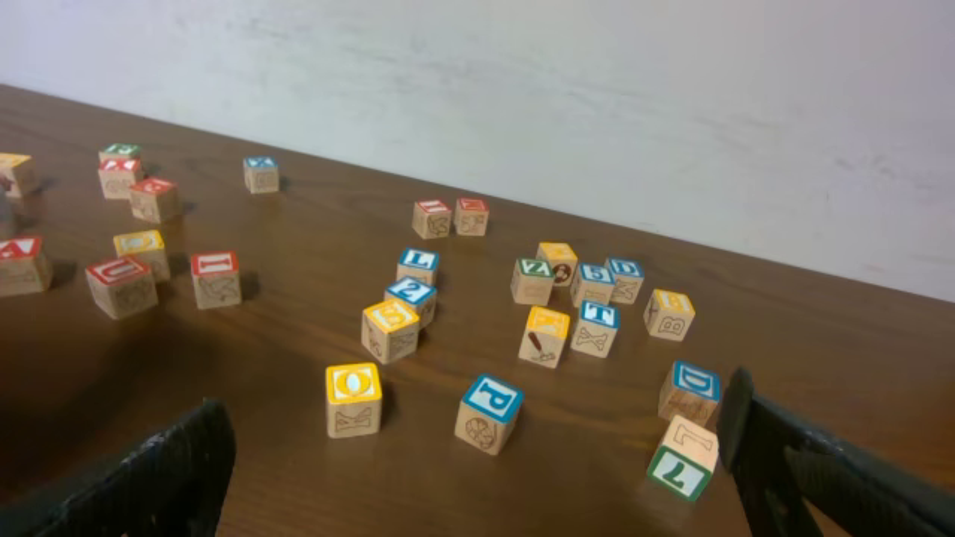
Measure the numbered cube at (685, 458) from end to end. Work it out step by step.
Real span ≈ 4.2 cm
Edge pixels: (670, 489), (702, 427)
Apparent span = √((702 − 670)² + (489 − 427)²) = 70 px
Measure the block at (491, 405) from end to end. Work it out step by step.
Real span ≈ 4.2 cm
Edge pixels: (471, 445), (503, 383)
Apparent span = √((503 − 471)² + (445 − 383)²) = 70 px
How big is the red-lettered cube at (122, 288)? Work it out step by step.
Real span ≈ 4.0 cm
Edge pixels: (115, 260), (130, 314)
Apparent span = √((130 − 115)² + (314 − 260)²) = 56 px
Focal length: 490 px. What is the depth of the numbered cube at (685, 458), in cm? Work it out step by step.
Depth = focal length × real span / apparent span = 490 × 4.2 / 70 = 29.4 cm
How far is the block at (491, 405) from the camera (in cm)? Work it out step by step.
Depth = focal length × real span / apparent span = 490 × 4.2 / 70 = 29.4 cm
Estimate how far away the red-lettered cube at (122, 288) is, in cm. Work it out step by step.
Depth = focal length × real span / apparent span = 490 × 4.0 / 56 = 35.0 cm
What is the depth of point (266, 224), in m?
0.474
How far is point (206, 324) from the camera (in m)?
0.343
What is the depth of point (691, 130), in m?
0.543
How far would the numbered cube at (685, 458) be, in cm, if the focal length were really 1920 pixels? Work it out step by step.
Depth = focal length × real span / apparent span = 1920 × 4.2 / 70 = 115.2 cm
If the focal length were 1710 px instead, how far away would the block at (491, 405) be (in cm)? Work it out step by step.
Depth = focal length × real span / apparent span = 1710 × 4.2 / 70 = 102.6 cm
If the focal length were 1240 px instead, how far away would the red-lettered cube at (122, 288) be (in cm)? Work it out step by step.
Depth = focal length × real span / apparent span = 1240 × 4.0 / 56 = 88.6 cm
